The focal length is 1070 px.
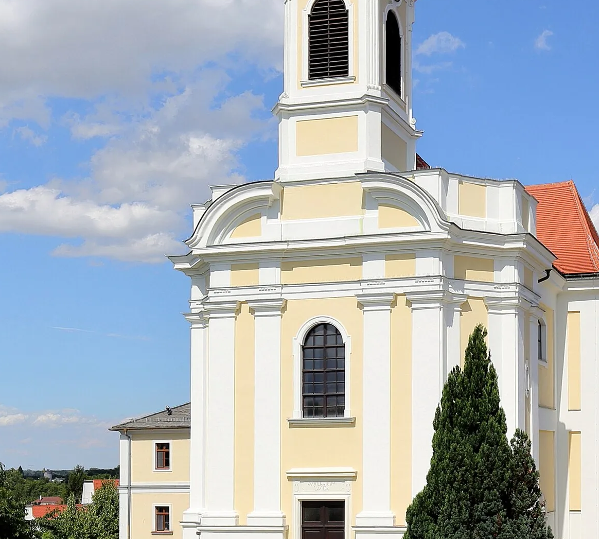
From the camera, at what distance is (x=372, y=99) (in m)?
26.8

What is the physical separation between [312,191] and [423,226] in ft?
9.95

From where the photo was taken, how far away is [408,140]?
29.2 m

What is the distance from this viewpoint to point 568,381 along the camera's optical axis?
3108cm

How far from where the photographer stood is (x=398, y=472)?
24.3 meters

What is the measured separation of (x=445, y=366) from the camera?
24476 millimetres

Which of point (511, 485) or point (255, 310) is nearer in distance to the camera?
point (511, 485)

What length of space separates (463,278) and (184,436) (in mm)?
20222

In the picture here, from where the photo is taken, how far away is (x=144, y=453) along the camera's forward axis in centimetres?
4311

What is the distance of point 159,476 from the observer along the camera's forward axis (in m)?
42.9

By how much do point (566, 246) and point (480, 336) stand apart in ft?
66.7

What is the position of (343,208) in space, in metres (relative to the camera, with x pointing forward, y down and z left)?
(25.86, -1.48, -1.06)

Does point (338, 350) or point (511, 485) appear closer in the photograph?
point (511, 485)

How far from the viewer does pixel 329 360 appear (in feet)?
83.6

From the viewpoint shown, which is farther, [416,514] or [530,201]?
[530,201]

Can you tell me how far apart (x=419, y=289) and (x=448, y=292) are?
28.7 inches

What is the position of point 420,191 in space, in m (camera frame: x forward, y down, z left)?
(24.83, -1.82, -2.80)

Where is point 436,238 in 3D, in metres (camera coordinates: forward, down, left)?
(24.49, -0.71, -3.13)

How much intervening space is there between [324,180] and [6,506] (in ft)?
33.7

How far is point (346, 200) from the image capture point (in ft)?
84.9

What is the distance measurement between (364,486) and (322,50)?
36.5 ft
